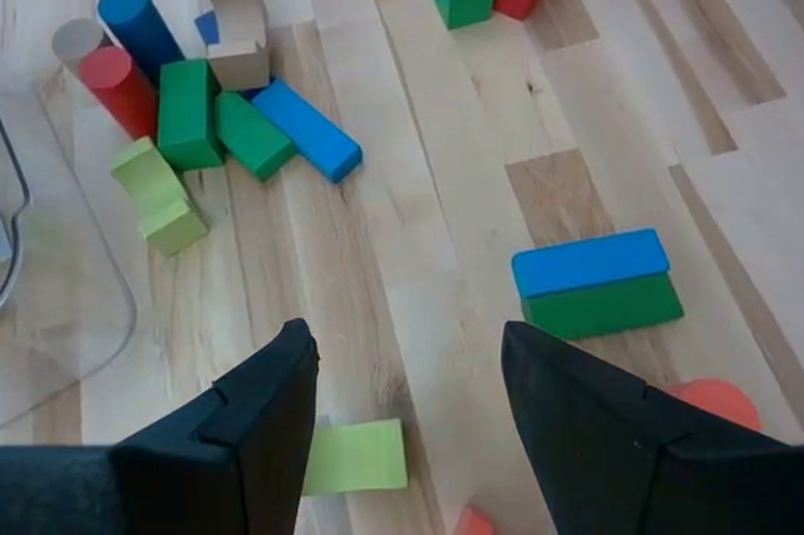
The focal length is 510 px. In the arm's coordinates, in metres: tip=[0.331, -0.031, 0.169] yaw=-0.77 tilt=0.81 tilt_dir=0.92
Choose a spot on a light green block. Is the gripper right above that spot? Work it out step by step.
Light green block: pixel (357, 456)
Going straight down, the gripper lands at: (425, 437)
Error right in the image ≈ -0.032 m
Error up in the image ≈ -0.010 m
Image right, in the arm's axes = (cos(yaw), sin(yaw)) = (cos(-0.77), sin(-0.77)) = (0.718, -0.696)
Image up, in the arm's axes = (-sin(yaw), cos(yaw)) = (0.696, 0.718)
Move = error right × image right + error up × image up = -0.032 × (0.718, -0.696) + (-0.010) × (0.696, 0.718) = (-0.030, 0.015) m
New position = tip + move = (0.331, -0.031) + (-0.030, 0.015) = (0.301, -0.016) m
Distance to move = √((-0.030)² + 0.015²) = 0.034 m
Lined up (within 0.02 m)? 0.034 ≥ 0.02, so no
